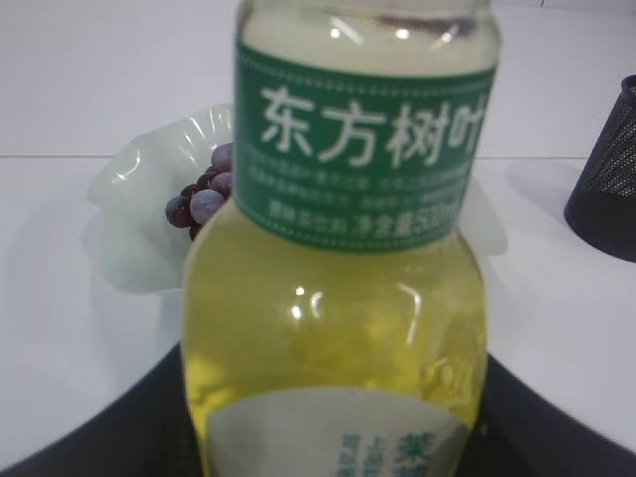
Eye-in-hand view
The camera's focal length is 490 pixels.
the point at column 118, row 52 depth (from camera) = 0.555 meters
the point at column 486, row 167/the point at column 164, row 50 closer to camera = the point at column 486, row 167
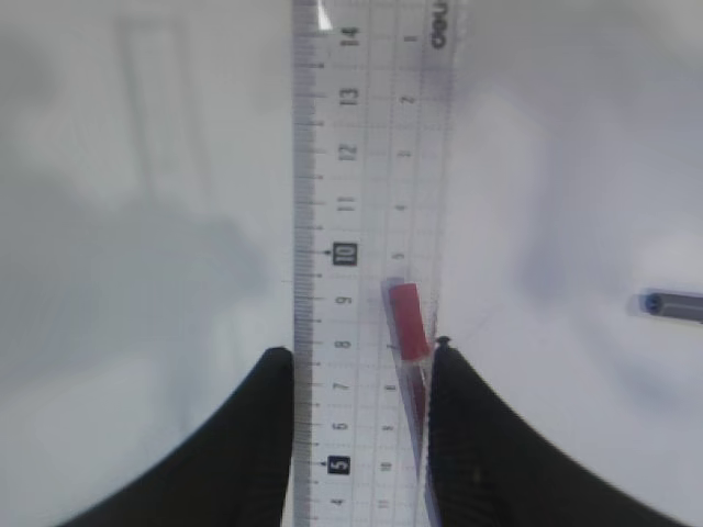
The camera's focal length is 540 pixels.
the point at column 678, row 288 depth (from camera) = 0.278 meters
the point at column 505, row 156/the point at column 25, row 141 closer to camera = the point at column 25, row 141
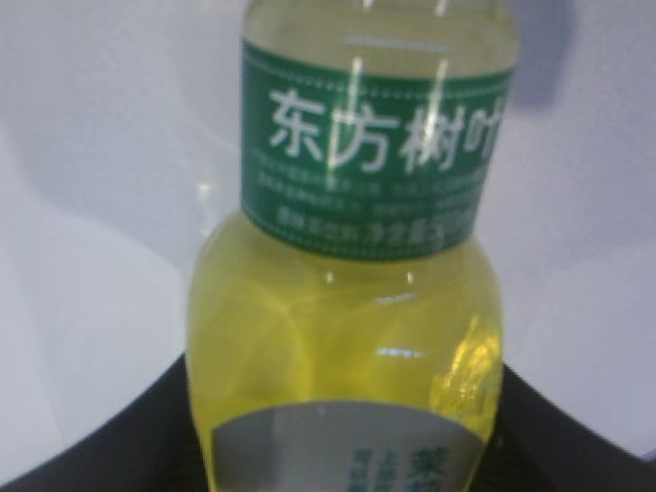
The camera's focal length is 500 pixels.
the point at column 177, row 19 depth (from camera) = 0.101 meters
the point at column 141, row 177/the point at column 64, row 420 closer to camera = the point at column 141, row 177
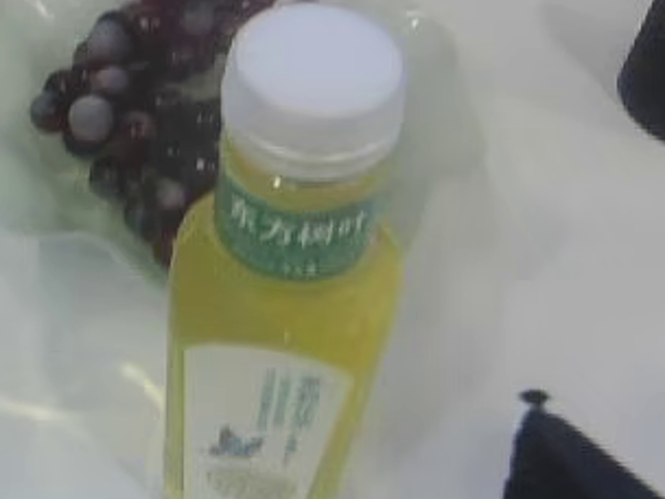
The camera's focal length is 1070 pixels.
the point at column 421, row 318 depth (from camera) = 0.445 meters
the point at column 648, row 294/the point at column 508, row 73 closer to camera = the point at column 648, row 294
